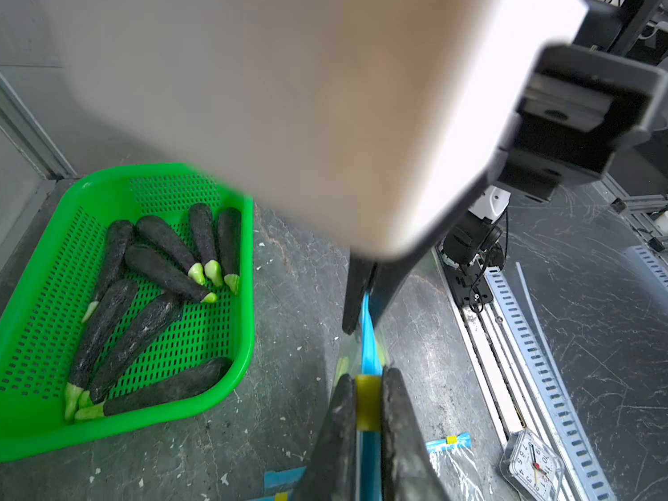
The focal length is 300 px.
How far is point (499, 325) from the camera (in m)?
0.506
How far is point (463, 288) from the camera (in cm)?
52.9
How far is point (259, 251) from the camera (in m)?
0.540
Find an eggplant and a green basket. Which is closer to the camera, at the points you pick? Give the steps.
Eggplant: pixel (153, 227), depth ≈ 49.1 cm
Green basket: pixel (49, 292), depth ≈ 38.5 cm
Comparison: 38.5 < 49.1
Closer: green basket
